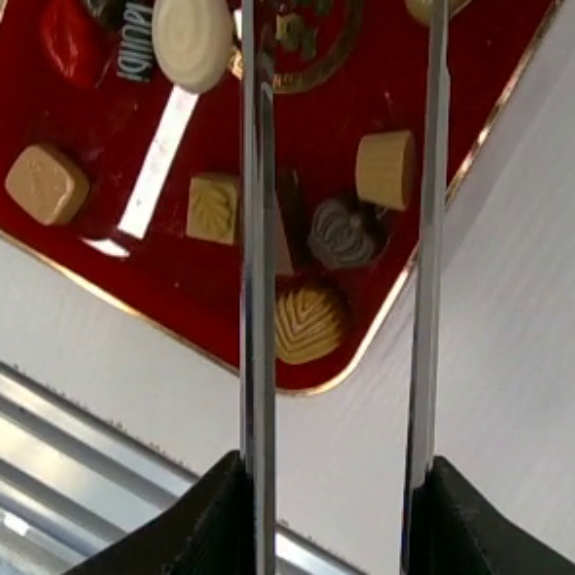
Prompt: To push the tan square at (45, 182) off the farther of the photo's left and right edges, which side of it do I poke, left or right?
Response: left

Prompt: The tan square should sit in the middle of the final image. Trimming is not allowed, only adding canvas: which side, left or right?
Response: left

